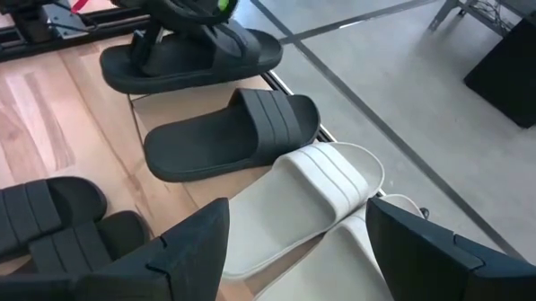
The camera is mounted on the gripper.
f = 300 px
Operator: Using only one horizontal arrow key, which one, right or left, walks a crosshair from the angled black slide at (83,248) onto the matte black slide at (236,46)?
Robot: right
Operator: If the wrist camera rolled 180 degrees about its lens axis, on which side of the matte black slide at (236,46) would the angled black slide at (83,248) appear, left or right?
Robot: right
